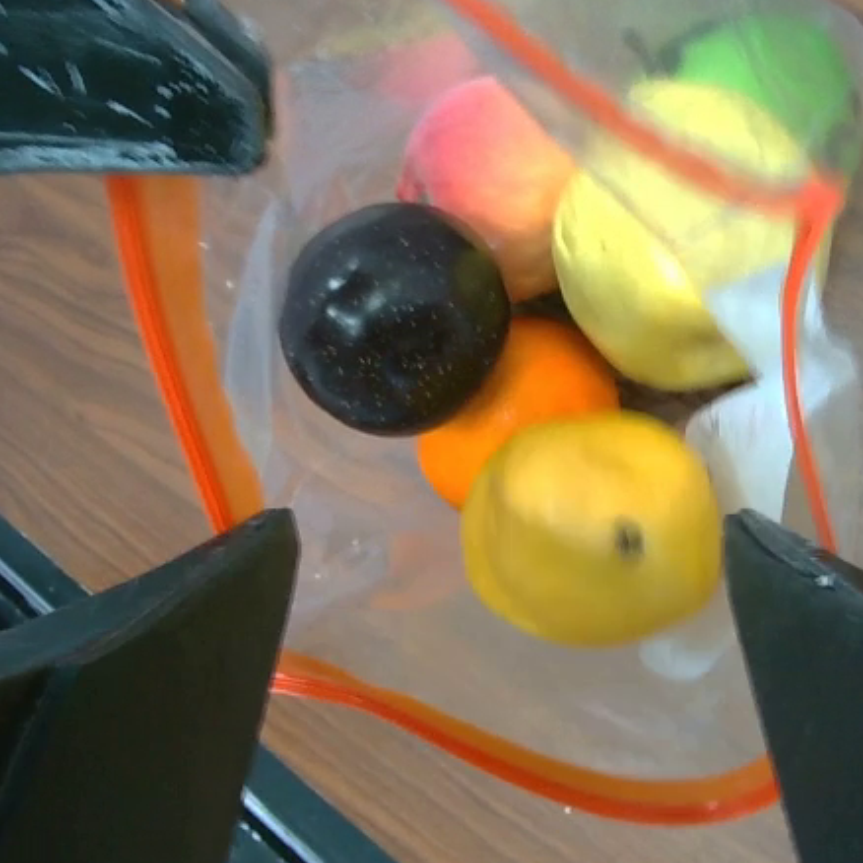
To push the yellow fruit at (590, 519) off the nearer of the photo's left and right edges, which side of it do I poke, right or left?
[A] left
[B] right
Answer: A
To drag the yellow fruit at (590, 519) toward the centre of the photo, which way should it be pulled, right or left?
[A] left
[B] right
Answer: A
